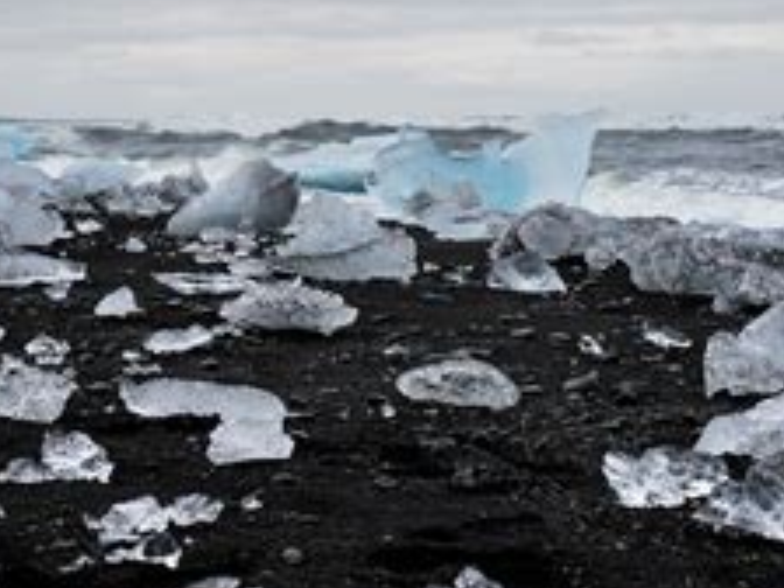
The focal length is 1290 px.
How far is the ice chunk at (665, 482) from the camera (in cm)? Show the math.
Opposite edges: (603, 477), (728, 477)
Physical size ≈ 22.7 cm
Size in the image = 728 - 603 = 125 px
Depth = focal length · physical size / size in the image = 1290 · 22.7 / 125 = 234.3 cm
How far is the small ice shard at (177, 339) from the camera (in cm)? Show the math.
Opposite edges: (142, 345), (222, 333)
Physical size ≈ 22.5 cm
Size in the image = √((222 - 142)² + (345 - 333)²) = 81 px
Depth = focal length · physical size / size in the image = 1290 · 22.5 / 81 = 358.3 cm
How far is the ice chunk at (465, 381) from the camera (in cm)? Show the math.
Opposite edges: (395, 380), (520, 393)
Physical size ≈ 29.2 cm
Size in the image = √((520 - 395)² + (393 - 380)²) = 126 px
Depth = focal length · physical size / size in the image = 1290 · 29.2 / 126 = 299.0 cm
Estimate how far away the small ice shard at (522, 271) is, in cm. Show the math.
Opposite edges: (487, 278), (566, 286)
Physical size ≈ 30.3 cm
Size in the image = √((566 - 487)² + (286 - 278)²) = 79 px
Depth = focal length · physical size / size in the image = 1290 · 30.3 / 79 = 494.8 cm
